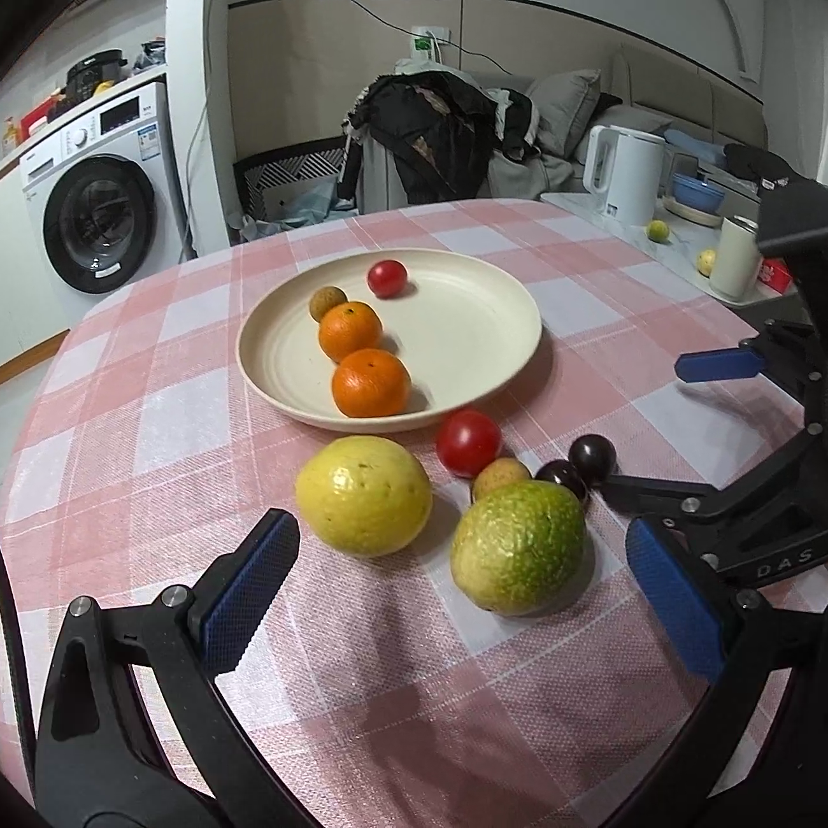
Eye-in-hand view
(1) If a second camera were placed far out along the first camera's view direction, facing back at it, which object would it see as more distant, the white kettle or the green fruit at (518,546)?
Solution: The green fruit
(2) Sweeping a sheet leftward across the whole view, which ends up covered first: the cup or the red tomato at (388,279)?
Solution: The cup
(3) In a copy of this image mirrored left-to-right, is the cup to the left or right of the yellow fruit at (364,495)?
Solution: Left
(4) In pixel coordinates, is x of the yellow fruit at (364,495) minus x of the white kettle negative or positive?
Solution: Negative
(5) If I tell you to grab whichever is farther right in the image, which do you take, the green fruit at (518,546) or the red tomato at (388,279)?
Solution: The green fruit
